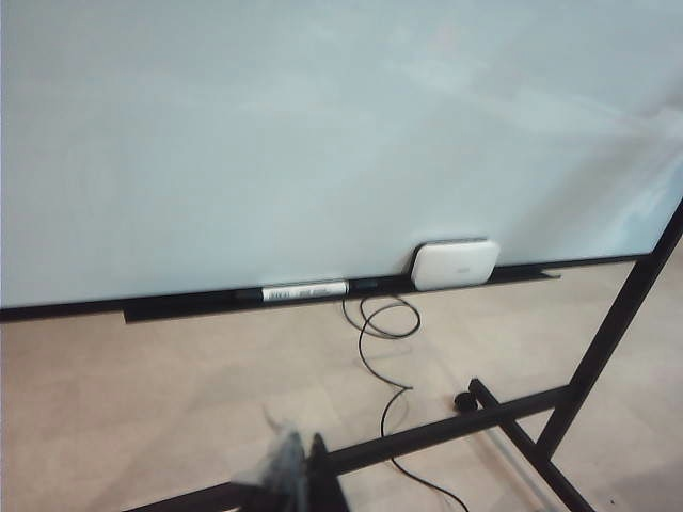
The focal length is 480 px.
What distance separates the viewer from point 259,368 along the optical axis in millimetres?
1408

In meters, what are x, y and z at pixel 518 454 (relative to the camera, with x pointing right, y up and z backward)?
(0.450, -0.532, -1.308)

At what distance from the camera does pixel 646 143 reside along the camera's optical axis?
0.712m

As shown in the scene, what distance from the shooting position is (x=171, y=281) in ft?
1.647

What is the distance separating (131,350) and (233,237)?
1.047 m

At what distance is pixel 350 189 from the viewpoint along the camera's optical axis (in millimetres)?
535

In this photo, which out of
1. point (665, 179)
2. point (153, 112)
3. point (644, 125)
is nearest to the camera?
point (153, 112)

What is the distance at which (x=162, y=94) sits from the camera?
40.6 cm

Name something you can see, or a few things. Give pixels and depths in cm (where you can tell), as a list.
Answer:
- whiteboard (267, 138): 46.4 cm
- barcode-labelled marker (303, 291): 56.6 cm
- black cable (363, 351)
- white eraser (457, 264): 63.3 cm
- black stand (599, 353): 102.6 cm

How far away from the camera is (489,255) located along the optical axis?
659 millimetres

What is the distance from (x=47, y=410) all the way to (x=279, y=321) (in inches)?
26.67

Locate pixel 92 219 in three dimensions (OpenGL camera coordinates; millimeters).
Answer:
(-231, 34, -436)

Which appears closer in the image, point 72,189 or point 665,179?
point 72,189

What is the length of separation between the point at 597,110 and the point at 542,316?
1459mm

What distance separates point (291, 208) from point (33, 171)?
0.230 metres

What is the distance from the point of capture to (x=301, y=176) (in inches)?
19.74

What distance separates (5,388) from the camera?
46.96 inches

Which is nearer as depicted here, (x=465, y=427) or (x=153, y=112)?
(x=153, y=112)
